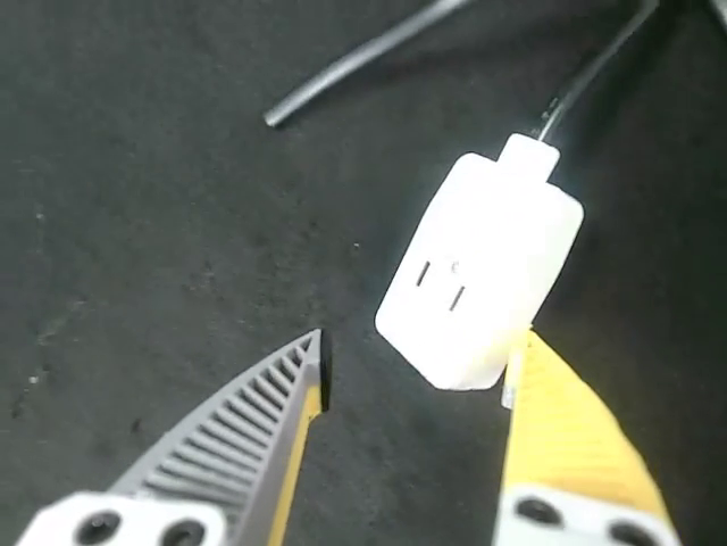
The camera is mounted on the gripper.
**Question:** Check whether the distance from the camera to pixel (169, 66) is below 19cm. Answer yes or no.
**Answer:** yes

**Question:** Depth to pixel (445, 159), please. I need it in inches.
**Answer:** 5.2in

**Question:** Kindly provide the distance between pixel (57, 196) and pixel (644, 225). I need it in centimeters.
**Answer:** 15.9cm

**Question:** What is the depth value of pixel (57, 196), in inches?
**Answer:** 5.9in

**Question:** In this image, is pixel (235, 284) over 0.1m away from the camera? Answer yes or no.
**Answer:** yes

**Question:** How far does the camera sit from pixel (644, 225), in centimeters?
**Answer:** 12.7cm

